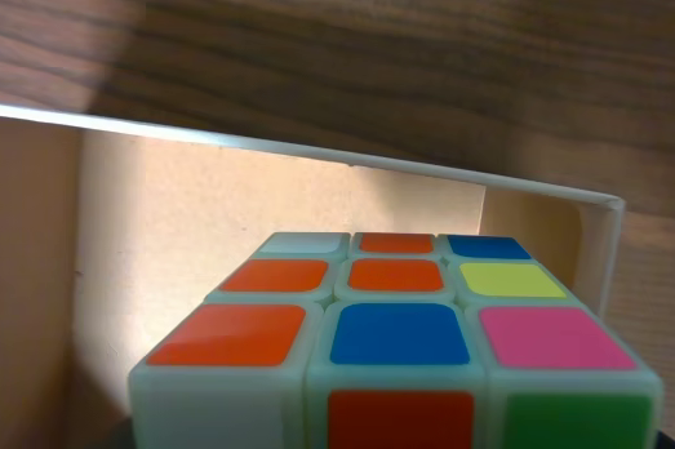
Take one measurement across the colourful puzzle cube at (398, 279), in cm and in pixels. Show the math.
Physical span ~ 2.1 cm
Opposite edges: (337, 279), (448, 279)
Span in the image = 448 - 337 = 111 px
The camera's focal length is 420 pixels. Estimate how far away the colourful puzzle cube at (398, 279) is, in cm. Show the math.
Distance from the camera = focal length * physical span / span in the image = 420 * 2.1 / 111 = 7.9 cm
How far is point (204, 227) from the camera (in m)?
0.186
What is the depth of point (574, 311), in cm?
6.9
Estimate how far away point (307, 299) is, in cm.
7.2
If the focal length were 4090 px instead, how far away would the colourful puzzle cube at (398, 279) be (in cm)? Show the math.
Distance from the camera = focal length * physical span / span in the image = 4090 * 2.1 / 111 = 77.4 cm
